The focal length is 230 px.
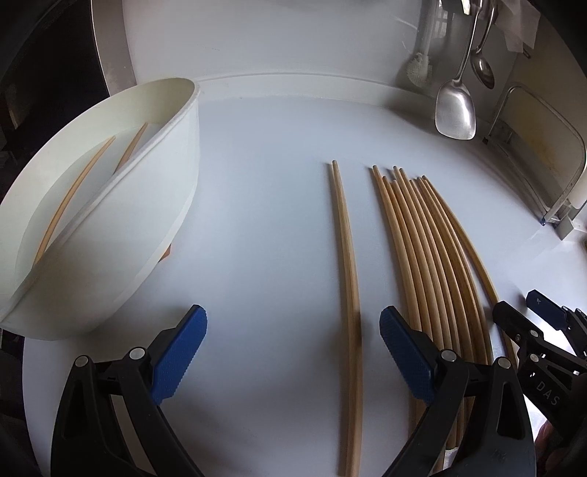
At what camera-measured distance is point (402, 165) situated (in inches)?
8.26

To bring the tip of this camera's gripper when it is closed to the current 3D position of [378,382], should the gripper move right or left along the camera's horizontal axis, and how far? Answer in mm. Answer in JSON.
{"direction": "right", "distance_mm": 47}

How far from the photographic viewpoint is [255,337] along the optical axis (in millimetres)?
116

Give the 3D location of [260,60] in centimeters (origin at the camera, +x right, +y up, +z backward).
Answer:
(-5.0, 28.5, -25.8)

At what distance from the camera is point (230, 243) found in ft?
0.489

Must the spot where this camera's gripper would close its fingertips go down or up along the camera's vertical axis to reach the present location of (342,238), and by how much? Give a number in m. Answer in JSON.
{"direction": "up", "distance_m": 0.040}

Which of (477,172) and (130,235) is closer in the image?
(130,235)

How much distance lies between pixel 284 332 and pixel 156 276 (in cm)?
9.4

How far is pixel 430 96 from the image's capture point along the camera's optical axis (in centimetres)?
27.7

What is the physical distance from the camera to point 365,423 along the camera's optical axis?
0.293 ft

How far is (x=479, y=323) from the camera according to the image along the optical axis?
11.2 centimetres

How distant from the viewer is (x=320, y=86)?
28.9 centimetres

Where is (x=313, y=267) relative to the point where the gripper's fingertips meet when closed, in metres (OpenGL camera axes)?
(0.013, 0.021, -0.011)

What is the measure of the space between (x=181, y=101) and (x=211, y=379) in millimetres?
236

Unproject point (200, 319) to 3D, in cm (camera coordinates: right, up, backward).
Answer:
(-4.7, -3.8, -10.4)

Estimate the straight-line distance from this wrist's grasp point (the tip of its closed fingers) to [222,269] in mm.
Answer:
50

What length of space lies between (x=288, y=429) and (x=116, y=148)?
1.004 feet

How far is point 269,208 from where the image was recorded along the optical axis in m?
0.168

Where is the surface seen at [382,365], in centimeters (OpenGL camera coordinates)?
(5.1, -6.8, -10.8)

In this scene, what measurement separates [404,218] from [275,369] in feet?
0.477

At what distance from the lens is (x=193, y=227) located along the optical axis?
156 millimetres

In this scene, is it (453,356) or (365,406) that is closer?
(453,356)

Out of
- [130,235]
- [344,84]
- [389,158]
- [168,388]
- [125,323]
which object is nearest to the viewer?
[168,388]

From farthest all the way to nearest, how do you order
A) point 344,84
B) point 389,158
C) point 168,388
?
1. point 344,84
2. point 389,158
3. point 168,388

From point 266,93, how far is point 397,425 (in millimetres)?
416

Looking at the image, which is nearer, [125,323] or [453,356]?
[453,356]

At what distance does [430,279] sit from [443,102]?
0.275 meters
